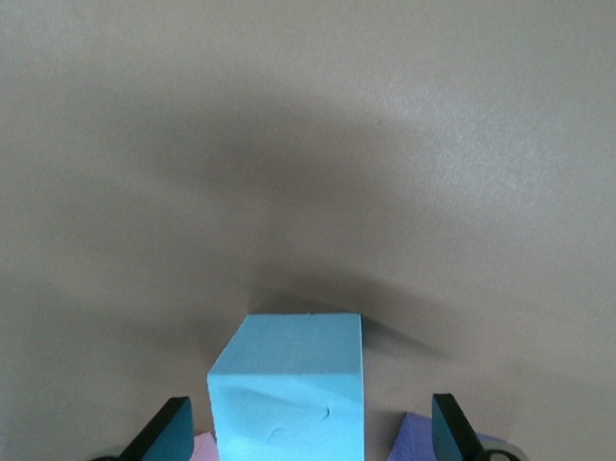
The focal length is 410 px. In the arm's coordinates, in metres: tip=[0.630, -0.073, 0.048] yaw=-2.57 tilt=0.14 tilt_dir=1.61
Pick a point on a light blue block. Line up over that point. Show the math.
Light blue block: at (286, 378)
Going straight down, the gripper lands at: (312, 402)
Gap right in the image ≈ -0.009 m
Gap up in the image ≈ 0.012 m
Image right, in the arm's axes = (cos(yaw), sin(yaw)) = (cos(-2.57), sin(-2.57)) = (-0.841, -0.541)
Image up, in the arm's axes = (-sin(yaw), cos(yaw)) = (0.541, -0.841)
Move = gap right × image right + gap up × image up = -0.009 × (-0.841, -0.541) + 0.012 × (0.541, -0.841) = (0.014, -0.005) m
Goal = tip + move = (0.630, -0.073) + (0.014, -0.005) = (0.644, -0.078) m
Distance to move = √(0.014² + (-0.005)²) = 0.015 m
Lined up to begin with (within 0.02 m)? 0.015 < 0.02, so yes
